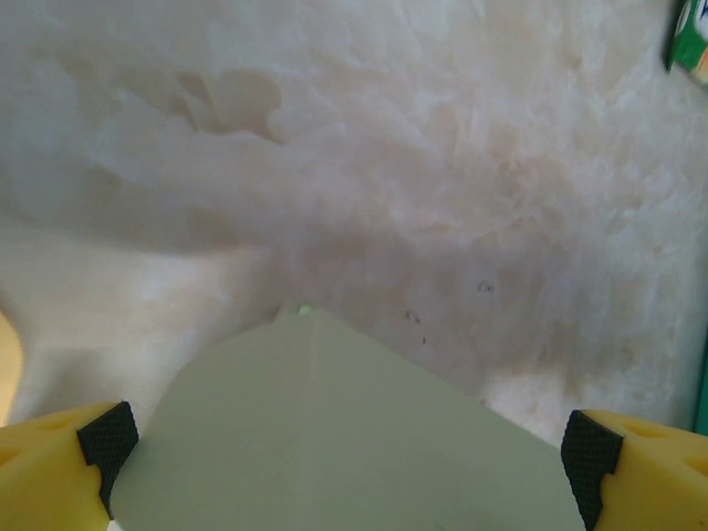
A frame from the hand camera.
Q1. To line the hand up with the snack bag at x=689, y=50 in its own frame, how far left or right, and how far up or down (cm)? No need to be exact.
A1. right by 24 cm, up by 8 cm

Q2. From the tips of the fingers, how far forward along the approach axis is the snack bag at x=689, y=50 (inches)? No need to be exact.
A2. around 11 in

